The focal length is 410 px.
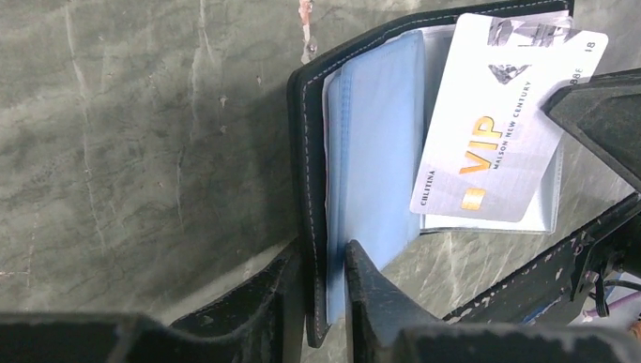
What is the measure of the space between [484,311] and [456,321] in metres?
0.036

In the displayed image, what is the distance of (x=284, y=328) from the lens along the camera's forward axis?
85 millimetres

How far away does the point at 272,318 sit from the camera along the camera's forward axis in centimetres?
8.0

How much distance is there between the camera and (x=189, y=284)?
0.143 meters

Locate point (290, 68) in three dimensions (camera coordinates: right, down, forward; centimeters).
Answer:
(-1.0, -3.7, 13.6)

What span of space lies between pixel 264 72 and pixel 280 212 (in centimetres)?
5.2

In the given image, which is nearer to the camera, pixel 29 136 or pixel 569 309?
pixel 29 136

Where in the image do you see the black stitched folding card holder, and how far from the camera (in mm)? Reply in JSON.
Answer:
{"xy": [307, 158], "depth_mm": 112}

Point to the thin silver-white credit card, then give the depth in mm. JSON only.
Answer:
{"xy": [495, 125], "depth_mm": 159}

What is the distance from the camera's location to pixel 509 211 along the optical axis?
0.179m

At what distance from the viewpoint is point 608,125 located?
0.147 metres

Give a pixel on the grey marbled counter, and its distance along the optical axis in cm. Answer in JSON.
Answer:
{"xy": [114, 139], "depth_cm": 11.5}

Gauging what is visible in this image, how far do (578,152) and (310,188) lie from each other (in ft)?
0.842

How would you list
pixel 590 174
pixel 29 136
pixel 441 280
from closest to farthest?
1. pixel 29 136
2. pixel 441 280
3. pixel 590 174

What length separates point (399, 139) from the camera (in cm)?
15.6

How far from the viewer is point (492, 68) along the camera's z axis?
0.149 metres

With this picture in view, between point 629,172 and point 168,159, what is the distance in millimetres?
168

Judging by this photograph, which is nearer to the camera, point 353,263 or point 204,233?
point 353,263

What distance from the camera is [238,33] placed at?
123mm

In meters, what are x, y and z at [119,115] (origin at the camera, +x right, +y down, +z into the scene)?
(-0.054, -0.018, 0.113)
